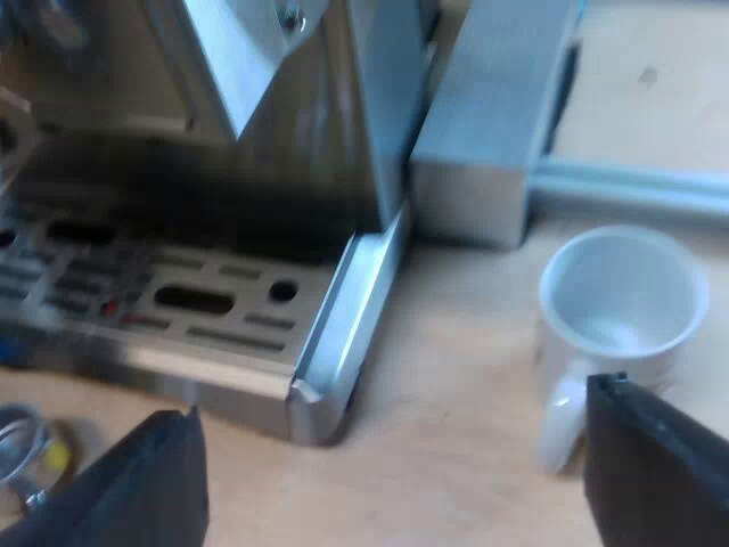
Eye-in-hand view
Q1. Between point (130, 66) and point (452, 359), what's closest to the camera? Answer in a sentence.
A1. That's point (130, 66).

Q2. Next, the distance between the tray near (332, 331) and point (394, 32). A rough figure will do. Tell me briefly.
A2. Estimated: 183 millimetres.

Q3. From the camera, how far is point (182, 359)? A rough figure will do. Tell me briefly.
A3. Roughly 424 millimetres from the viewpoint.

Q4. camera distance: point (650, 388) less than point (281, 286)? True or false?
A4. True

